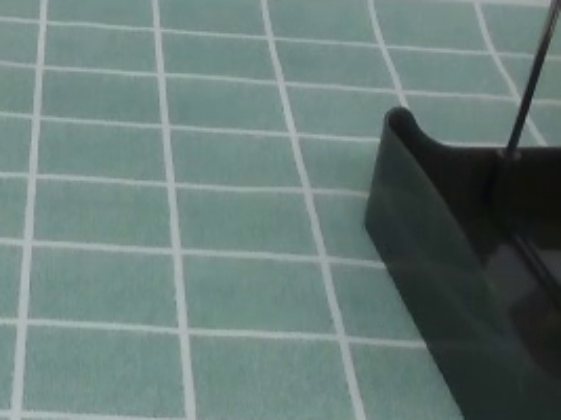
1. Which is nearer to the camera, would you say: the spot at pixel <80, 253> or the spot at pixel <131, 40>?
spot at pixel <80, 253>
2. Which is nearer to the camera, would you say: the spot at pixel <108, 349> or the spot at pixel <314, 76>?
spot at pixel <108, 349>
3. Which is nearer to the camera, would you say: the spot at pixel <19, 337> or the spot at pixel <194, 145>?
spot at pixel <19, 337>
4. What's the depth to the spot at pixel <82, 110> (centimetres)? Just the number.
50.6
5. How far does the spot at pixel <314, 76> sit from the spot at pixel <194, 145> (centimetres)? Just the number.
8.7
